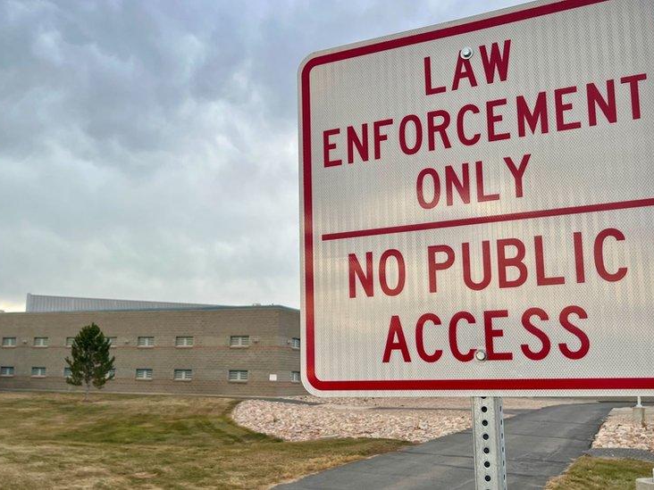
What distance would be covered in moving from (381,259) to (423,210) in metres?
0.16

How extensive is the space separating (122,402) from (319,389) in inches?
1700

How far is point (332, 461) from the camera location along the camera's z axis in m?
18.3

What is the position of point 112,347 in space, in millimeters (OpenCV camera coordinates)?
(-18783, 8983, 58639)

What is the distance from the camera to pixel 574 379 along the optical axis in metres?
1.51

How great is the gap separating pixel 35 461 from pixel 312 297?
56.2 ft

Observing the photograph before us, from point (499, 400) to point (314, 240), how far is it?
615 millimetres

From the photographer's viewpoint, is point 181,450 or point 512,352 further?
point 181,450

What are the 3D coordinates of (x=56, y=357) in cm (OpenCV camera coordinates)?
(-2445, 1019, 6056)

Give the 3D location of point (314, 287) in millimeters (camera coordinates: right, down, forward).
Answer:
(-34, 113, 1781)

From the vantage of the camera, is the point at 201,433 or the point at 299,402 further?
the point at 299,402

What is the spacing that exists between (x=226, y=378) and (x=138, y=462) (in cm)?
3652

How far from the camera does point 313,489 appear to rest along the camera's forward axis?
14.7 meters

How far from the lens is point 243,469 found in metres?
17.1

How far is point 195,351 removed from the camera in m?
55.6

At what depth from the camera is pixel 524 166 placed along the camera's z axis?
1.61 m

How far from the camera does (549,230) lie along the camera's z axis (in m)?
1.56

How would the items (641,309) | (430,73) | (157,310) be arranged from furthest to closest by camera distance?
(157,310)
(430,73)
(641,309)

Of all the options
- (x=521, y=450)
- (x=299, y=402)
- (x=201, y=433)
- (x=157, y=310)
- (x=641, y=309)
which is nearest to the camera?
(x=641, y=309)

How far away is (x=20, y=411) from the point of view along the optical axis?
3758 centimetres

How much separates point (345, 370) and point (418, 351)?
0.67 feet

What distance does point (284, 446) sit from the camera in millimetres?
22003

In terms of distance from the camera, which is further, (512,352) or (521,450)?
(521,450)
